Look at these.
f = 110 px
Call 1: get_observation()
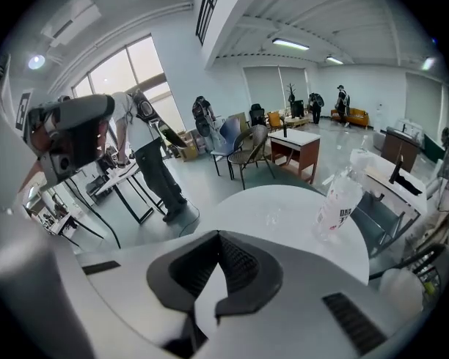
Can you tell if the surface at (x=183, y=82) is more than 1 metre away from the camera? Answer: Yes.
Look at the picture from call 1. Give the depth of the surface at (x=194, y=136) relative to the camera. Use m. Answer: 3.07 metres.
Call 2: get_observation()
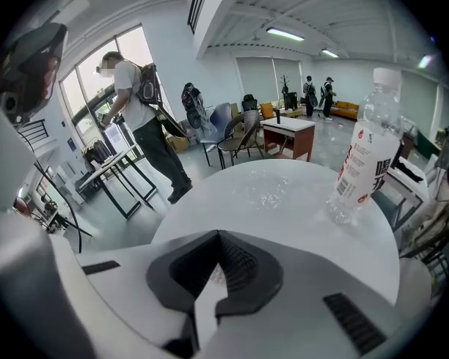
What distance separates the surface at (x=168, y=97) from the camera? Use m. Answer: 2.66 metres.
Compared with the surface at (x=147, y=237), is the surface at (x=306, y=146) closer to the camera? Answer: No.
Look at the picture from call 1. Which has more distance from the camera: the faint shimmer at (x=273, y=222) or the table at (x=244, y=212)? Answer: The table.
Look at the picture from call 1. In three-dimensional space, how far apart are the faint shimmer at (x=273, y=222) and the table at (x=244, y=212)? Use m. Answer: 0.10 metres.
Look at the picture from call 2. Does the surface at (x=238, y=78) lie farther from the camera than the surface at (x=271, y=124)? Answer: Yes.
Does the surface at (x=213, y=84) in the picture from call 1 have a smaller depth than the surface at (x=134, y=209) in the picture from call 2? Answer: No.
